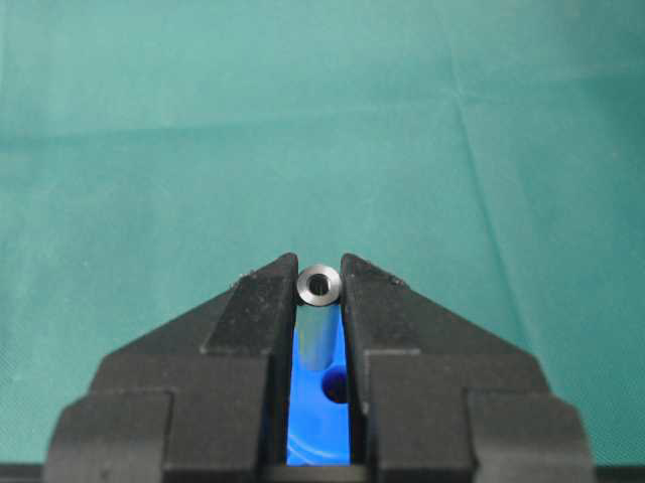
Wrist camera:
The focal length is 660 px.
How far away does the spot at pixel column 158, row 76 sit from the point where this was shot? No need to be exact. 0.35 meters
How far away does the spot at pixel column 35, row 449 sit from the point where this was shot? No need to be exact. 0.25 meters
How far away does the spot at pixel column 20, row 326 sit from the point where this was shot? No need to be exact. 0.28 meters
